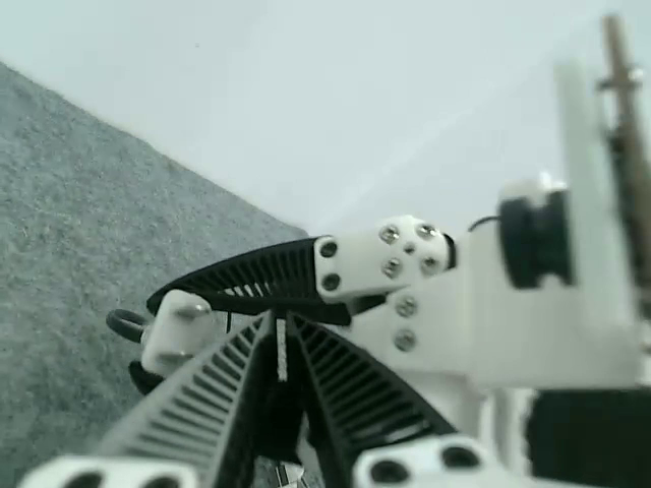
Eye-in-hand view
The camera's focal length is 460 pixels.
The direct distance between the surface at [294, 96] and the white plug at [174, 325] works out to 0.43 m.
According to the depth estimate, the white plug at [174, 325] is 0.14 m from the camera.
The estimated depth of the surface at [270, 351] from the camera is 0.11 m.
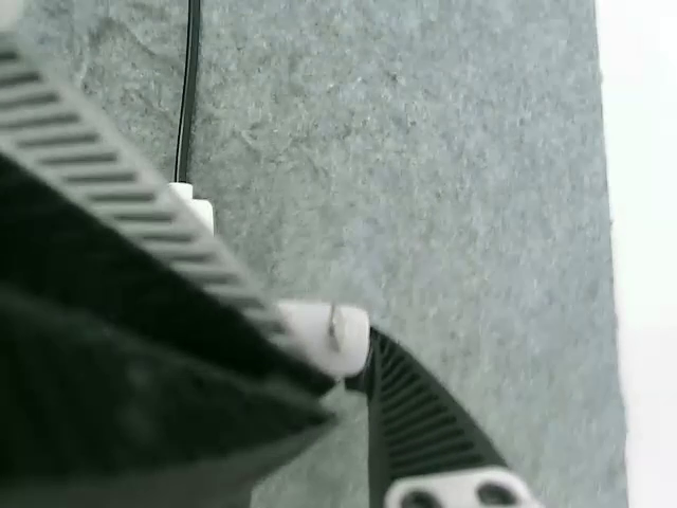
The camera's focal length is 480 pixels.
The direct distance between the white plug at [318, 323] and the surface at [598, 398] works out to 0.39 m.
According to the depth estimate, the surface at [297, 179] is 0.27 m from the camera.
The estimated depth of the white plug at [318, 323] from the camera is 0.11 m.
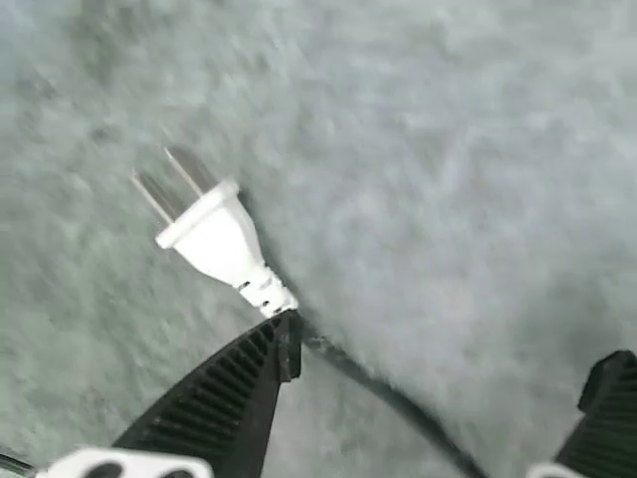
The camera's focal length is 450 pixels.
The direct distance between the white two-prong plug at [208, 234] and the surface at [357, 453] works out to 0.09 m.
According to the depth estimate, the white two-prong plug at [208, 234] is 0.12 m from the camera.
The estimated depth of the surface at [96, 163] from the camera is 0.13 m.
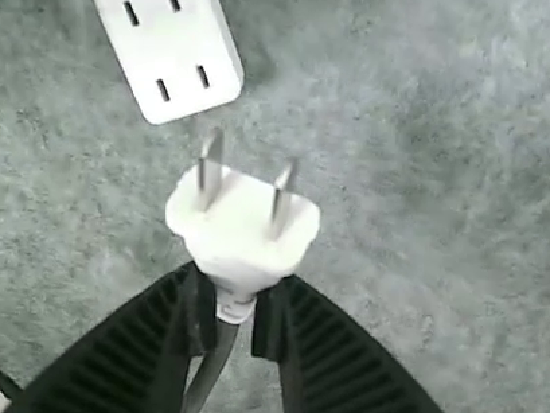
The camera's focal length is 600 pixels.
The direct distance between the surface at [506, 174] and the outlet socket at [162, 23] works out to 0.12 m.
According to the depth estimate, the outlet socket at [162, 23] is 0.16 m from the camera.
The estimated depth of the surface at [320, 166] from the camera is 0.20 m.
